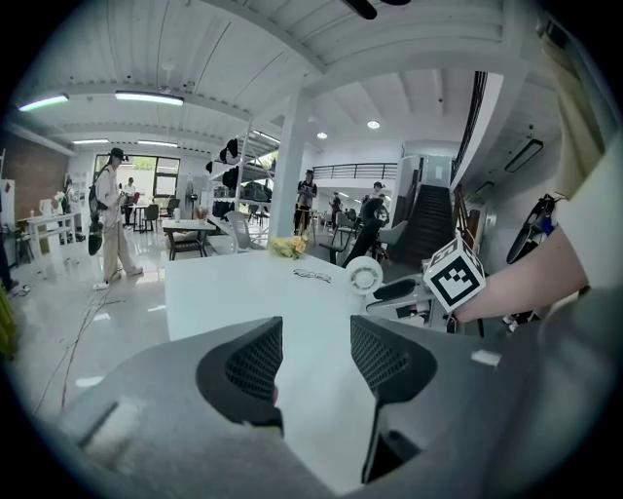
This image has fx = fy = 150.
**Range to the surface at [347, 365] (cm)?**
Roughly 19.9 cm.

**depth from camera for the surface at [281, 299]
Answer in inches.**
14.3 in.

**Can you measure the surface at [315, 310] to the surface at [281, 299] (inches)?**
Looks like 3.6 in.

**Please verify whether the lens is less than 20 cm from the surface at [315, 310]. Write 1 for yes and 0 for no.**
0

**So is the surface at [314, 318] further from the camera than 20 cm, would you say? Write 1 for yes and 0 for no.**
1

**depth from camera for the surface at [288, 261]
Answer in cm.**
About 62.4 cm.

